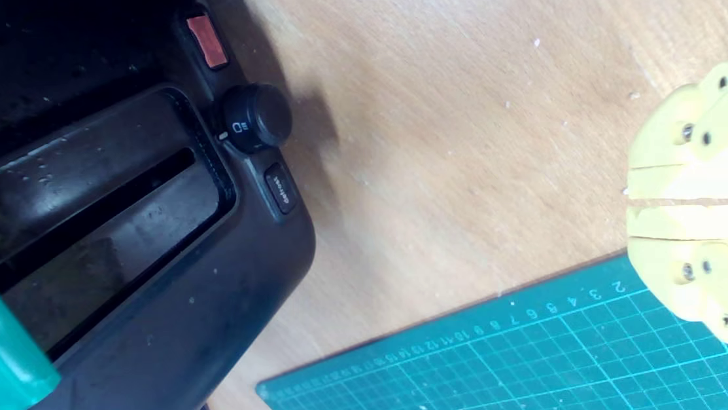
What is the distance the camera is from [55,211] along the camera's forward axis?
18.1cm

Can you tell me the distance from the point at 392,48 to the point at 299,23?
0.060 m

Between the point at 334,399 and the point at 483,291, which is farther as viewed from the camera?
the point at 334,399

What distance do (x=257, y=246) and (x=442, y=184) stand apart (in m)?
0.120

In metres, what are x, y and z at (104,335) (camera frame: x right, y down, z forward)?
(-0.101, 0.051, 0.188)

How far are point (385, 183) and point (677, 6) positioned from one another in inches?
6.99

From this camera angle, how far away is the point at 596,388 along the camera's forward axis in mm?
329

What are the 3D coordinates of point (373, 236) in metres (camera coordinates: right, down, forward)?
(0.007, 0.023, 0.348)

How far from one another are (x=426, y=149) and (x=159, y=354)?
7.19 inches

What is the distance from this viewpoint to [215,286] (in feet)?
0.788

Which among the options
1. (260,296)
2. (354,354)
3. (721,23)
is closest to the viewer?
(721,23)

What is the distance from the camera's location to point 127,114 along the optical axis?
211mm

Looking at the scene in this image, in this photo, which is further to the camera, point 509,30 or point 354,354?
point 354,354

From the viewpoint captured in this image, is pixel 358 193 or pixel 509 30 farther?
pixel 358 193

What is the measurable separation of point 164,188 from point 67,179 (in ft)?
0.141

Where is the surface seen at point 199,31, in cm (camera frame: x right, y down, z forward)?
(-8.4, -8.8, 24.9)

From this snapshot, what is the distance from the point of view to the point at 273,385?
19.74 inches

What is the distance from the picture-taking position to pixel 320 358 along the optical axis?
1.472 feet

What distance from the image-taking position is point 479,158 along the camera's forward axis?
0.285 meters

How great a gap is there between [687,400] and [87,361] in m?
0.336

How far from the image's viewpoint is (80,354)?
0.179m

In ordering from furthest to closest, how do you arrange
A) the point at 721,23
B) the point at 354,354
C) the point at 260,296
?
the point at 354,354 > the point at 260,296 > the point at 721,23

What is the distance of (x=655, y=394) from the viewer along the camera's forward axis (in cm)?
31.2
